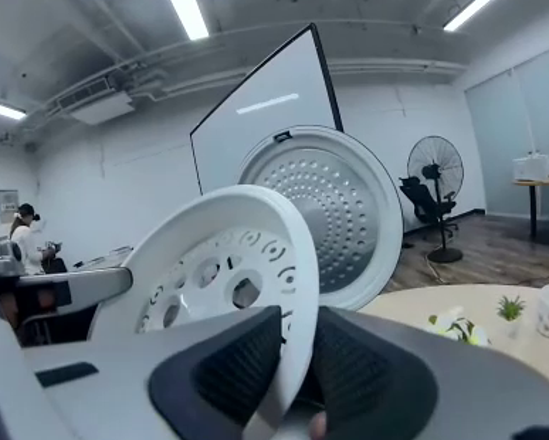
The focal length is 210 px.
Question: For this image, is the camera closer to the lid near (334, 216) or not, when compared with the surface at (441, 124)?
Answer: yep

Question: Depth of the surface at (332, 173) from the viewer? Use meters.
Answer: Roughly 0.259 meters.

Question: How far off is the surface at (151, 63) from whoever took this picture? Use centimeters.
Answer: It's roughly 226.5 centimeters from the lens.

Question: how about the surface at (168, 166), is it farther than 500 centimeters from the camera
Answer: nope

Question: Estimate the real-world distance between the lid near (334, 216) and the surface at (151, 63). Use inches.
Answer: It comes to 132.5 inches.

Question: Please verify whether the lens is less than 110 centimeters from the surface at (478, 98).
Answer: nope

